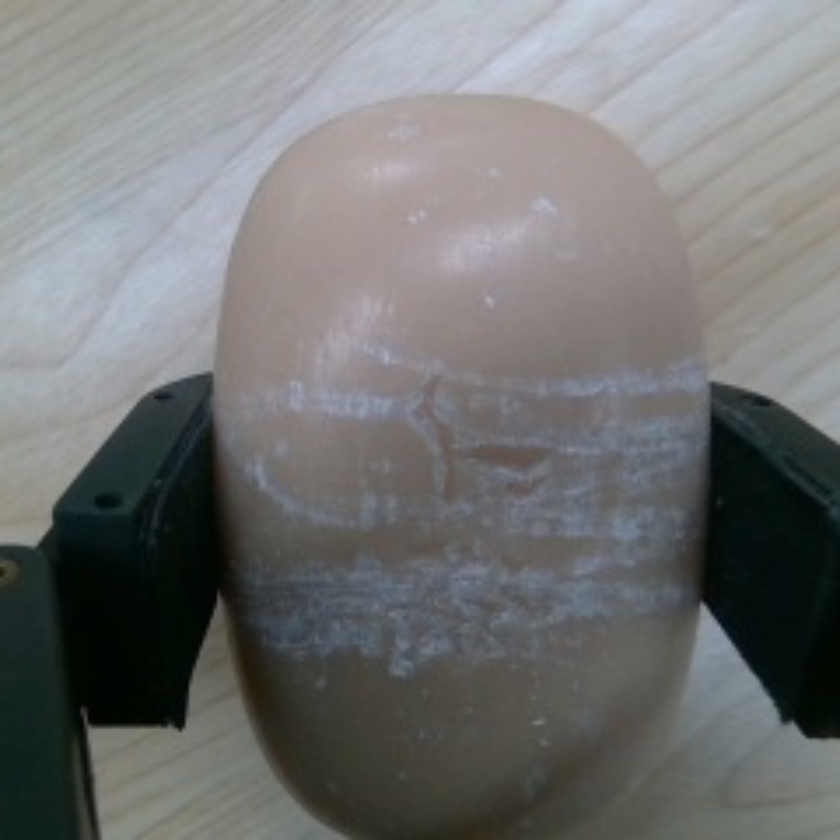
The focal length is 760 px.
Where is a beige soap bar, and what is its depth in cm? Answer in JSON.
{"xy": [463, 386], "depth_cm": 6.8}
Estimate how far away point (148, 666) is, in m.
0.068
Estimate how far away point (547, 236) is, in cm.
6.9
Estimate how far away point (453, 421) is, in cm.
6.8
